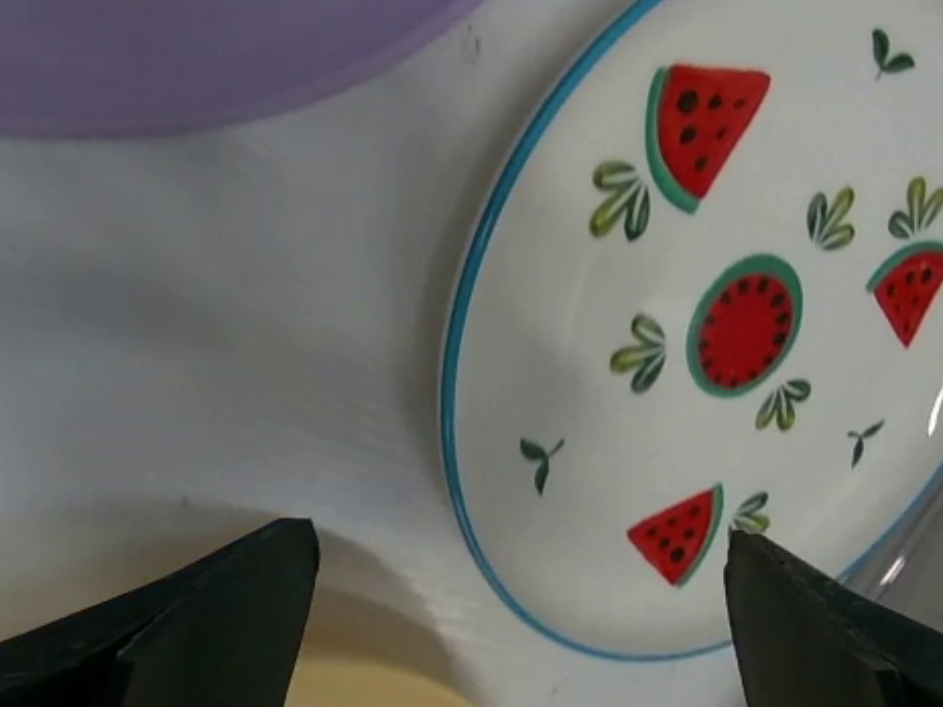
Query: How much approach distance remains between the fingertips and the lavender plate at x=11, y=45? Answer in a sentence.
Result: In the pointing direction, the distance still to close between the jaws and the lavender plate is 46 millimetres.
Query: Compared with the jaws, is the lavender plate on the left or the right? Answer in a sentence.
Result: With the gripper as reference, the lavender plate sits to the left.
